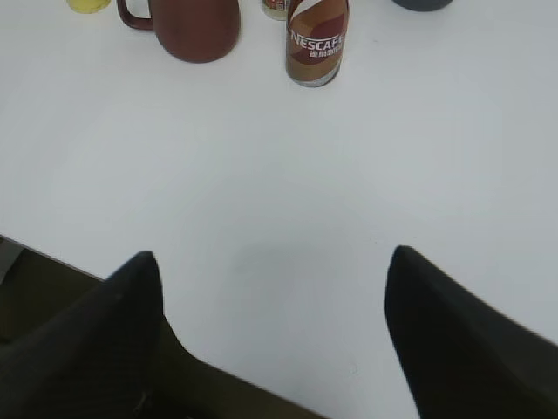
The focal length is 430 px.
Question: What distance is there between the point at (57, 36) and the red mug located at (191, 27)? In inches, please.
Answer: 6.5 in

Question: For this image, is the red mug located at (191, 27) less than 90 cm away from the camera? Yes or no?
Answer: yes

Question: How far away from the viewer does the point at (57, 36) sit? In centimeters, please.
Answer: 45.8 cm

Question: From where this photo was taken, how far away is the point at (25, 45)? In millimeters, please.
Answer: 451 mm

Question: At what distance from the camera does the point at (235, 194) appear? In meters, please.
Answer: 0.373 m

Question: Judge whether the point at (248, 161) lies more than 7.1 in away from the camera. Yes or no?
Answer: yes

